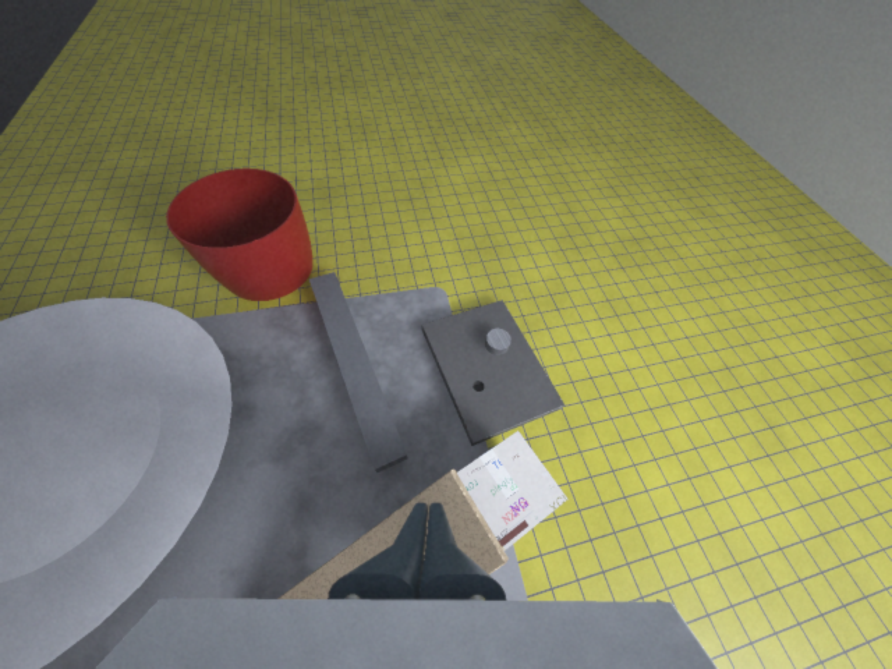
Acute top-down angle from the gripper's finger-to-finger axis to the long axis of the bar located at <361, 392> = 65°
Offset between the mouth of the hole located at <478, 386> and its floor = 7 millimeters
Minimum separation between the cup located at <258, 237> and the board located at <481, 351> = 112 millimeters
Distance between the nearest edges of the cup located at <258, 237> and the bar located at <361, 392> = 9 millimeters
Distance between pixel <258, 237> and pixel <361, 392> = 190 millimeters
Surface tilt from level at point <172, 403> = 19°
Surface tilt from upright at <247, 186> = 1°
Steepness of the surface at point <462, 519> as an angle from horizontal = 26°
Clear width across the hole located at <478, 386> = 9 millimeters
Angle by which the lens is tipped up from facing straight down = 31°
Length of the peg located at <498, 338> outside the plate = 9 millimeters
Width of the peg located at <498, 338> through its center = 19 millimeters
